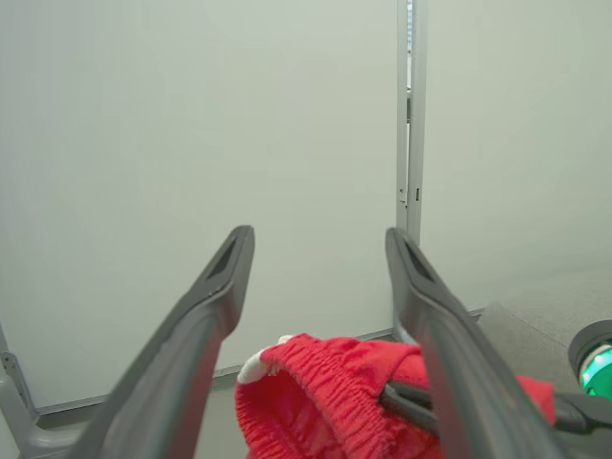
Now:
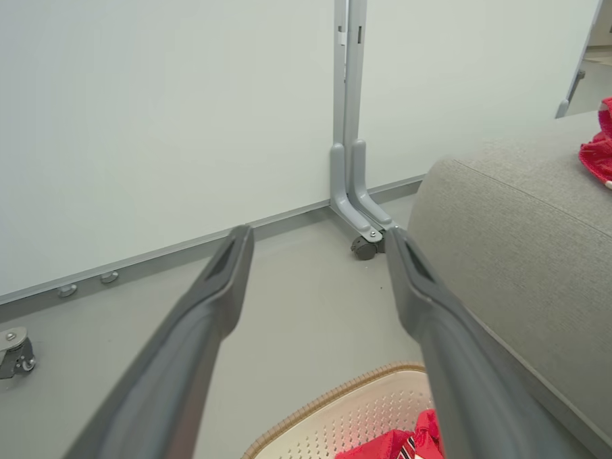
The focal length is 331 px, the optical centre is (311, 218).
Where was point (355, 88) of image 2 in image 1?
[415, 234]
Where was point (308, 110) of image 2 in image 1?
[374, 252]
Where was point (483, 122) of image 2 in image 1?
[543, 258]
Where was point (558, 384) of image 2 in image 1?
out of view
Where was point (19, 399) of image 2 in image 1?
out of view
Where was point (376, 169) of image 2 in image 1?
hidden
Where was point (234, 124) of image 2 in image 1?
[314, 263]
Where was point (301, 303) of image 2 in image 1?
hidden
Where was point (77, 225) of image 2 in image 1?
hidden
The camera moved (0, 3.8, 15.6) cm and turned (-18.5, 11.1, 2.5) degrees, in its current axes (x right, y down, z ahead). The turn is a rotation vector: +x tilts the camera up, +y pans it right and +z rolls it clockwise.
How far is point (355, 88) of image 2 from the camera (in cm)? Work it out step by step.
Match in image 1: (415, 234)
Lens distortion: small
Corrected for the turn = (415, 234) rotated by (18.5, -11.1, -2.5) degrees = (348, 123)
Shift in y = 123 - 88 = 35 px
Pixels from centre = 123 - 218 = -95 px
Depth = (focal length * move down - pixels from centre * move ahead) / shift = (331 * 3.8 - (-95) * 15.6) / 35 = (1257.8 - (-1482)) / 35 = 2739.8 / 35 = 78.3 cm
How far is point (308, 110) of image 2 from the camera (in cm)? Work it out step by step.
Match in image 1: (374, 252)
Lens distortion: small
Corrected for the turn = (374, 252) rotated by (18.5, -11.1, -2.5) degrees = (308, 142)
Shift in y = 142 - 110 = 32 px
Pixels from centre = 142 - 218 = -76 px
Depth = (focal length * move down - pixels from centre * move ahead) / shift = (331 * 3.8 - (-76) * 15.6) / 32 = (1257.8 - (-1185.6)) / 32 = 2443.4 / 32 = 76.4 cm
